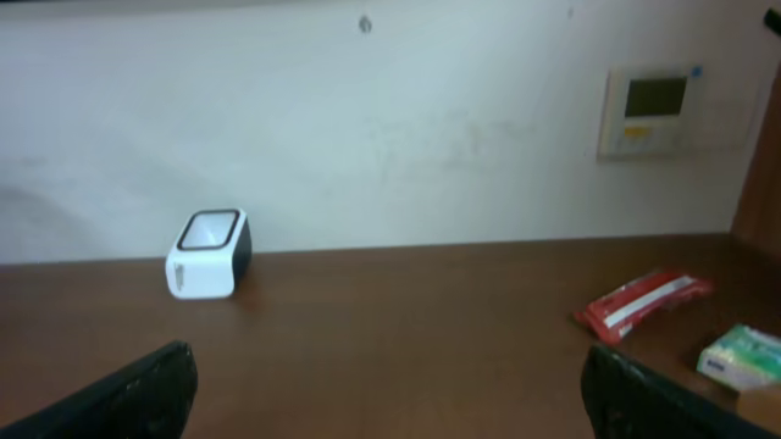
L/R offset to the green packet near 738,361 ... right by 0.30 metres
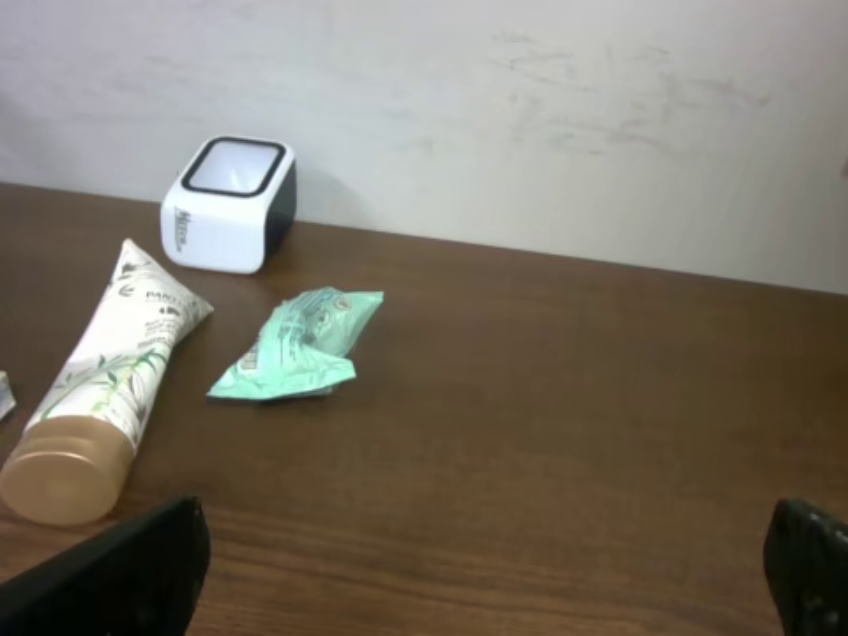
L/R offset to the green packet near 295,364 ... left by 0.12 metres
